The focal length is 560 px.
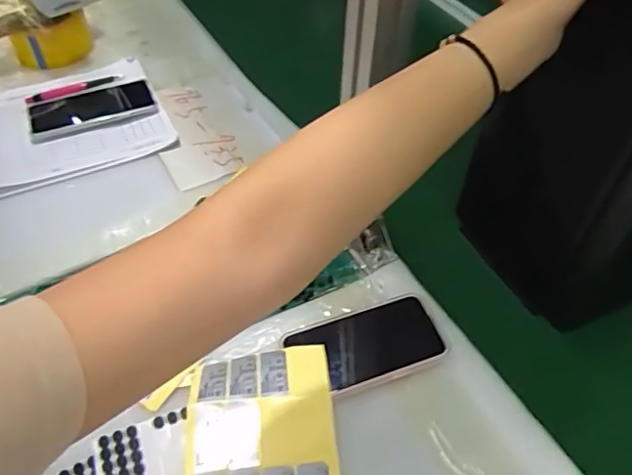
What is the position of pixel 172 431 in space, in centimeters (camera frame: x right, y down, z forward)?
(-12.2, 16.5, 47.9)

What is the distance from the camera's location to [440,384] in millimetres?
507

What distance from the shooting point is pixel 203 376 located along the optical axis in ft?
1.65

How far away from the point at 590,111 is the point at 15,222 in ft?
2.10

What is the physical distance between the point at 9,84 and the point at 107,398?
724 mm

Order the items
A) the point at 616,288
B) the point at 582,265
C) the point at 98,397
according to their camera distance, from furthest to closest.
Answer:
1. the point at 616,288
2. the point at 582,265
3. the point at 98,397

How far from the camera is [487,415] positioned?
0.50 meters

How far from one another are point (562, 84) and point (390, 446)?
359 mm

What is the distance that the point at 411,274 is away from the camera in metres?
0.59

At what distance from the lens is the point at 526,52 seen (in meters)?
0.37

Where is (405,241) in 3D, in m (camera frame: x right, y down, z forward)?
(0.096, 0.005, 0.601)

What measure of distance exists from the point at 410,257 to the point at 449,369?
0.439ft

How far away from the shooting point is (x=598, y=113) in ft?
1.71

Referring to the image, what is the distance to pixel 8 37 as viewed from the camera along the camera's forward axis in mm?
810

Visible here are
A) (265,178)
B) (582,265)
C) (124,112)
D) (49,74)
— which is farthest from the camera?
(49,74)

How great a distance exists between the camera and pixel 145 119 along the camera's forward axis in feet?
2.46

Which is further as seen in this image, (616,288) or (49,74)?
(49,74)

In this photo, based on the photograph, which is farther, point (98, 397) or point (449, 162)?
point (449, 162)

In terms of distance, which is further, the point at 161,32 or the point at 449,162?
the point at 161,32

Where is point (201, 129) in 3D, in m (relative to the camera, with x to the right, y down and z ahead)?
(-0.152, -0.143, 0.750)

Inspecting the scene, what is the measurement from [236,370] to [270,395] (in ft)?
0.13

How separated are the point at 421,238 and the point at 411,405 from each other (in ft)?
0.59

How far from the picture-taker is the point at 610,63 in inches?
19.48
